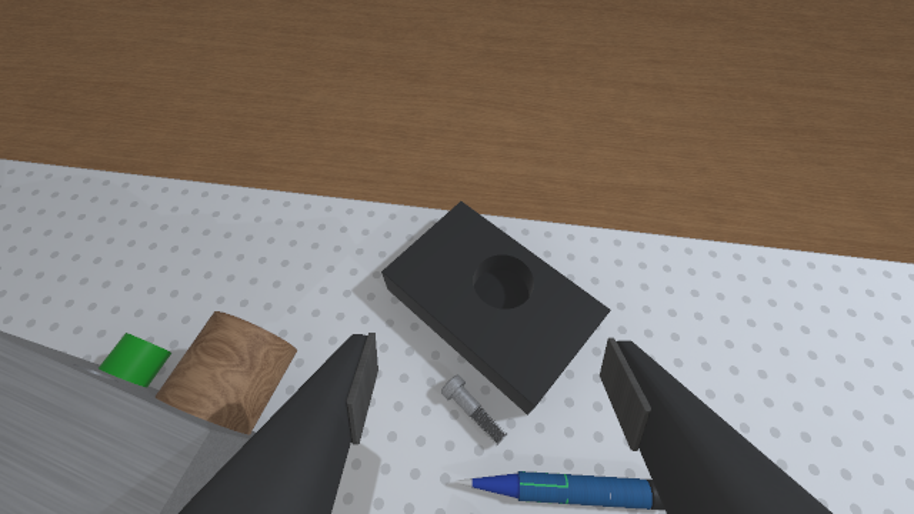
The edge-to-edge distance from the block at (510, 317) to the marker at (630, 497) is 1.0 inches.
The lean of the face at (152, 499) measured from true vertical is 90 degrees.
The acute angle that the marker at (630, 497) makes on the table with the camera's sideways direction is 3 degrees.
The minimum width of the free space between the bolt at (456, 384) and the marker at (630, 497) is 0.4 inches.
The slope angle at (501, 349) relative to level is 0 degrees.
